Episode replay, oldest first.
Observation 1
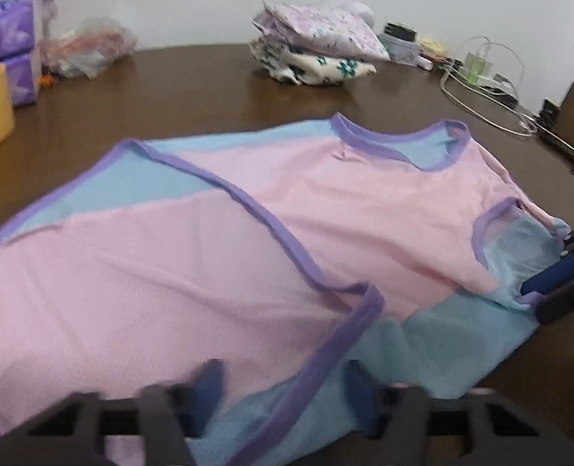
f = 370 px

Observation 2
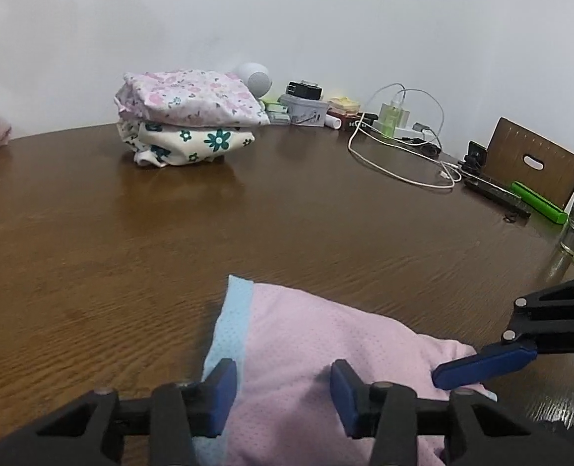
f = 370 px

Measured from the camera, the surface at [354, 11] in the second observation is 85cm away.
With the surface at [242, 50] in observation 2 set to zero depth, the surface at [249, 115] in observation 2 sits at -28cm.
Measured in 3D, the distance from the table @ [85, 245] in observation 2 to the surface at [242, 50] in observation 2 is 62cm.
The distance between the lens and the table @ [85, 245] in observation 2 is 27cm.
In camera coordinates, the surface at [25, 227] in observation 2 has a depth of 27cm.
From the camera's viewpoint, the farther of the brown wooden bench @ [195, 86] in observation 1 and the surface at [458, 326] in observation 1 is the brown wooden bench @ [195, 86] in observation 1.
